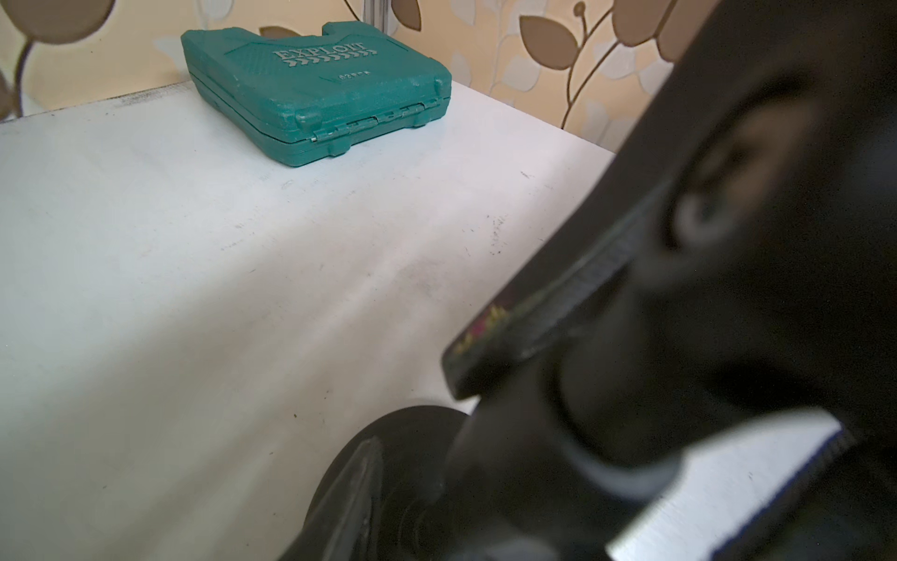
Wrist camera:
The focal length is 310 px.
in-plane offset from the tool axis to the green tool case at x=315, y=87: left: 125 millimeters, up: 107 millimeters
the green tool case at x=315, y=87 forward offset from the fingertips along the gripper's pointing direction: 281 millimeters
